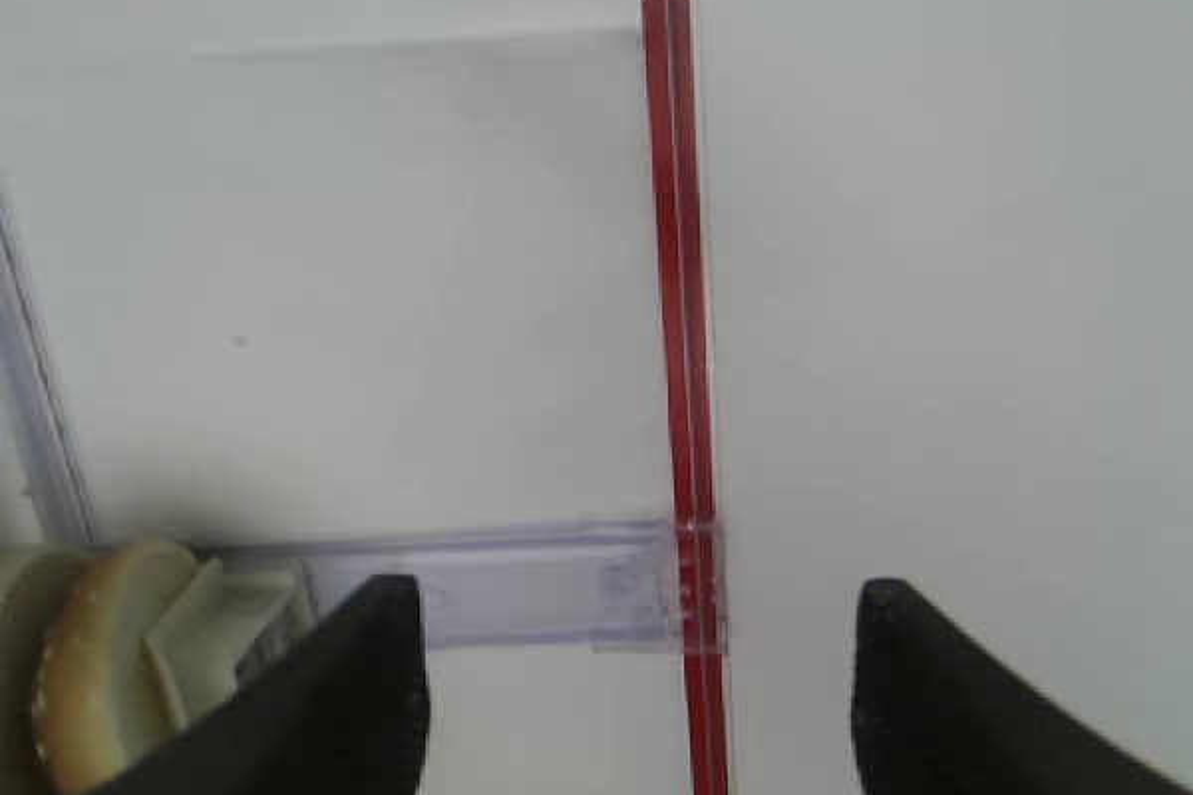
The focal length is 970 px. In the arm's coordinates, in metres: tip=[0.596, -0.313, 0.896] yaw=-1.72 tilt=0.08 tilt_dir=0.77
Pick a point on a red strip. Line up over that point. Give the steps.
Red strip: pixel (686, 438)
Spot straight below the gripper: (670, 353)
Error right in the picture ≈ 0.004 m
Error up in the picture ≈ -0.023 m
Picture right, in the arm's axes = (cos(yaw), sin(yaw)) = (cos(-1.72), sin(-1.72)) = (-0.149, -0.989)
Picture up, in the arm's axes = (-sin(yaw), cos(yaw)) = (0.989, -0.149)
Move = error right × picture right + error up × picture up = 0.004 × (-0.149, -0.989) + (-0.023) × (0.989, -0.149) = (-0.023, -0.001) m
New position = tip + move = (0.596, -0.313) + (-0.023, -0.001) = (0.573, -0.314) m
Distance to move = √((-0.023)² + (-0.001)²) = 0.023 m
Already lined up (within 0.02 m)? 0.023 ≥ 0.02, so no
